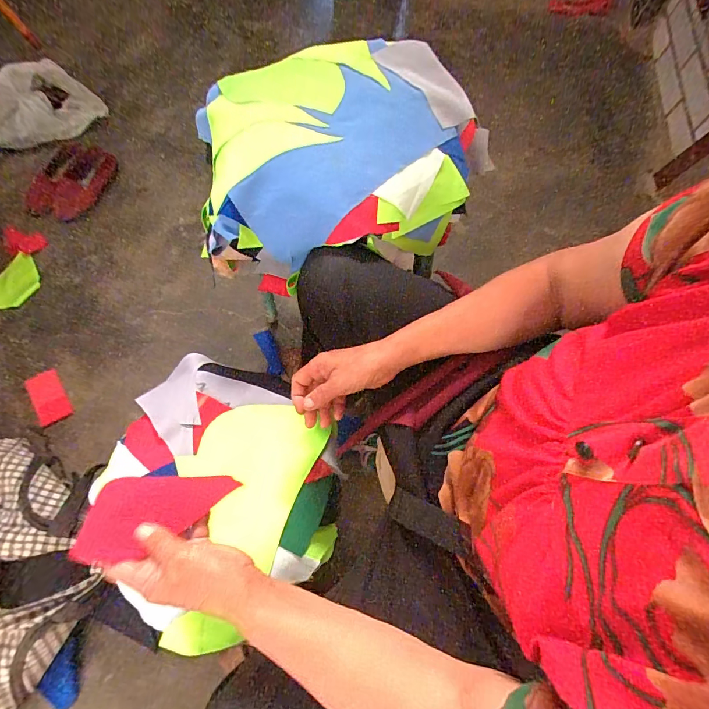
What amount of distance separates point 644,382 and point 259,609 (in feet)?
1.095

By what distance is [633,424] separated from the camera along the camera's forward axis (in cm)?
22.3

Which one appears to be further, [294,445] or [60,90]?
[60,90]

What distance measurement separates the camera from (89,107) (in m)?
1.300

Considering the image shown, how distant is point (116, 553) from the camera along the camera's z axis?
367mm

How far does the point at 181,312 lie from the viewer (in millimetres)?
1015

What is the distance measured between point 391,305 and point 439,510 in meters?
0.273

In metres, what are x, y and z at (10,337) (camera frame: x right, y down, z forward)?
(-0.858, -0.041, 0.983)

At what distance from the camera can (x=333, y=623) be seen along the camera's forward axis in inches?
13.34

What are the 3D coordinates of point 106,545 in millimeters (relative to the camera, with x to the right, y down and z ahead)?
(-231, 178, 368)

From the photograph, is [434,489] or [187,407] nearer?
[434,489]

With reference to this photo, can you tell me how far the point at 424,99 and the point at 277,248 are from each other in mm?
306

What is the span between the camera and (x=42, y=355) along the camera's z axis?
95.9 cm

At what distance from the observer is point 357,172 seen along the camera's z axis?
506 mm

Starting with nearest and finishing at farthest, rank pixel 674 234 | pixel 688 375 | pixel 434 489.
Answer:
pixel 688 375 → pixel 674 234 → pixel 434 489

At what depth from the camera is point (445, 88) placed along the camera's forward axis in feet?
2.006

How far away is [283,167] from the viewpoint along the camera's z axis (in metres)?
0.481

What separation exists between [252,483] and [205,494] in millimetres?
125

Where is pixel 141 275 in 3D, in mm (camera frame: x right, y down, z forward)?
(-581, -215, 1074)

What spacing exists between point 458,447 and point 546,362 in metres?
0.131

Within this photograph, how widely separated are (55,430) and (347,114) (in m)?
0.901

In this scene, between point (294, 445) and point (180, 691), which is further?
point (180, 691)

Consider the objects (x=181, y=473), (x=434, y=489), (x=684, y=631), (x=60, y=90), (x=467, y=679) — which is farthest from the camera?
(x=60, y=90)
